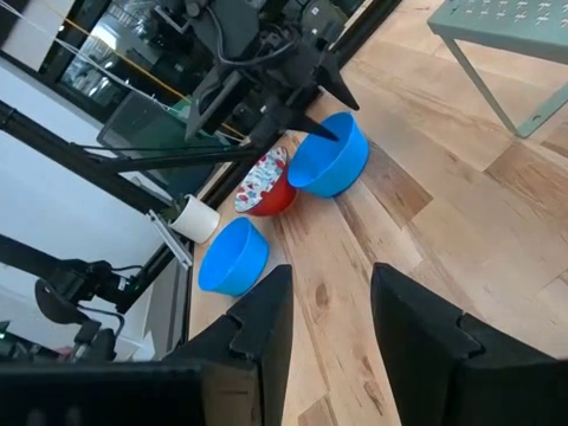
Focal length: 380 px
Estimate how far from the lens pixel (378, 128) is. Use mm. 515 mm
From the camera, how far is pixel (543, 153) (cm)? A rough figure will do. 30 cm
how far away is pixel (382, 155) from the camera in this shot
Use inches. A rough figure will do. 19 in
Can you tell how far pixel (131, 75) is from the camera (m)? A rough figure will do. 3.39 m
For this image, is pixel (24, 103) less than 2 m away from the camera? no
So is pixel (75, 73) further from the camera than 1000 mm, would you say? yes
